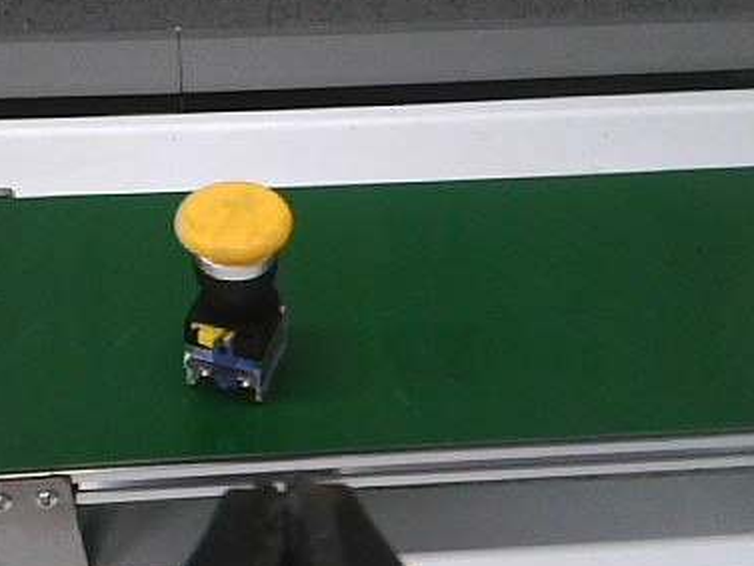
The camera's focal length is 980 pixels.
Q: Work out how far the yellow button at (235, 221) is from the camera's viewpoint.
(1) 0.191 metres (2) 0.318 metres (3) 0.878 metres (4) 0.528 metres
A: 2
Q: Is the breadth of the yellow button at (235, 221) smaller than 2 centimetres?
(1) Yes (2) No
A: 2
